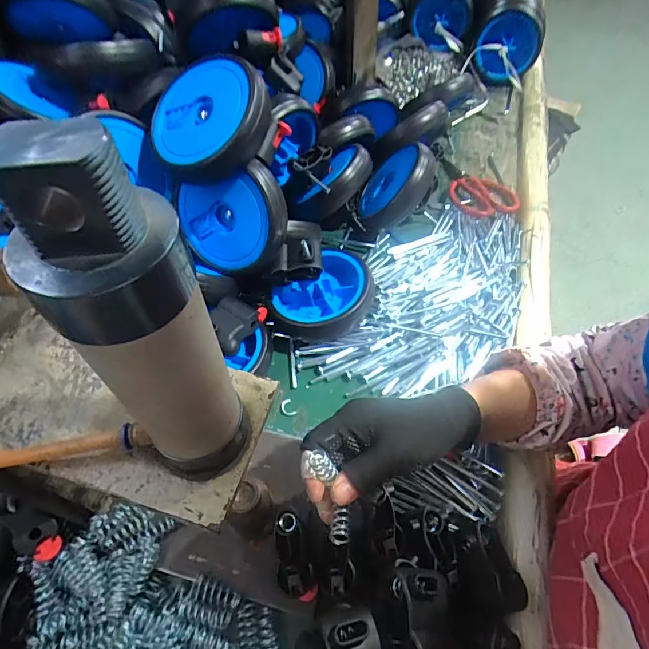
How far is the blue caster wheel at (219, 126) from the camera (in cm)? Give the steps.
Endpoints: (211, 56), (211, 180)
Physical size ≈ 12.7 cm
Size in pixels = 180 − 56 = 124 px
Focal length ≈ 420 px
Distance from the camera = focal length × physical size ÷ size in pixels = 420 × 12.7 ÷ 124 = 43.0 cm
